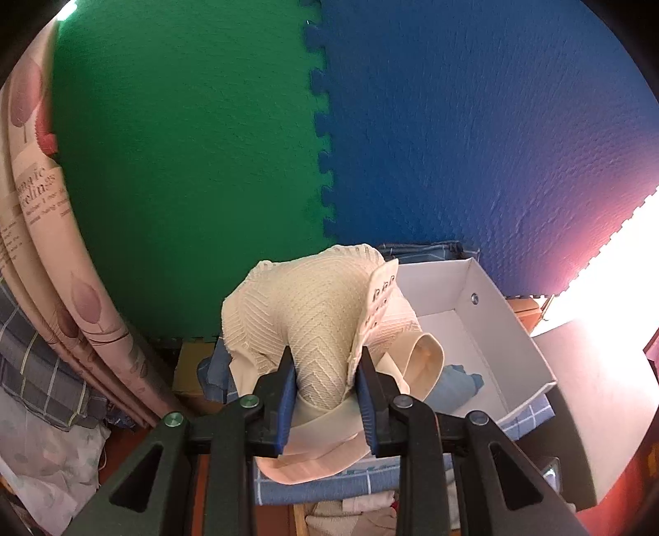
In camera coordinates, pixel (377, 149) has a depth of 39 cm.
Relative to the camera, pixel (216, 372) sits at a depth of 52 cm.
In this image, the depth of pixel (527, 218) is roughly 47 cm.
